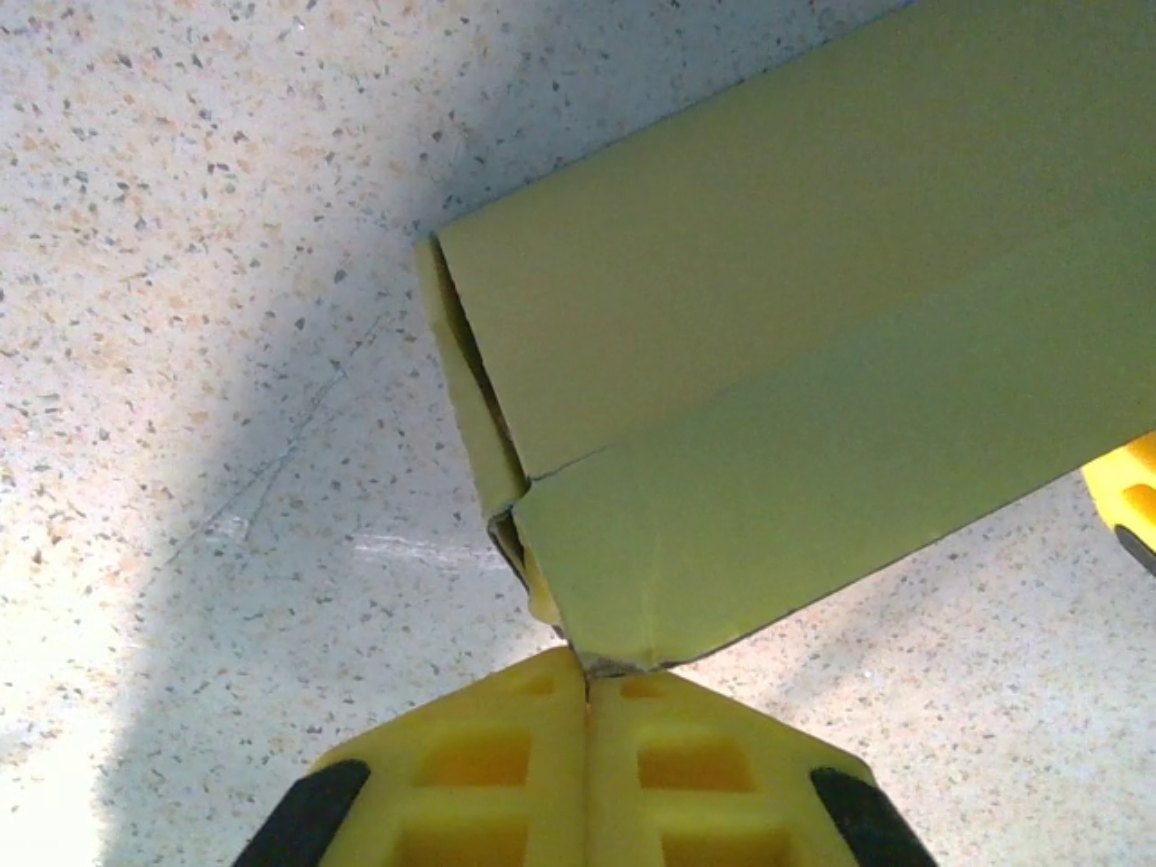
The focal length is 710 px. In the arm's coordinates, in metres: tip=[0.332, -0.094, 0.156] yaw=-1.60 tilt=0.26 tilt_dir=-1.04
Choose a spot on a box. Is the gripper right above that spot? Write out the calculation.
Box: at (828, 315)
Spot straight below the gripper: (491, 393)
Gap right in the picture ~ 0.040 m
Gap up in the picture ~ 0.045 m
Picture right, in the arm's axes = (cos(yaw), sin(yaw)) = (cos(-1.60), sin(-1.60)) = (-0.029, -1.000)
Picture up, in the arm's axes = (-sin(yaw), cos(yaw)) = (1.000, -0.029)
Move = gap right * picture right + gap up * picture up = 0.040 * (-0.029, -1.000) + 0.045 * (1.000, -0.029) = (0.044, -0.041) m
New position = tip + move = (0.332, -0.094) + (0.044, -0.041) = (0.376, -0.135) m
Distance to move = sqrt(0.044**2 + (-0.041)**2) = 0.060 m
Lined up (within 0.02 m)? 0.060 >= 0.02, so no
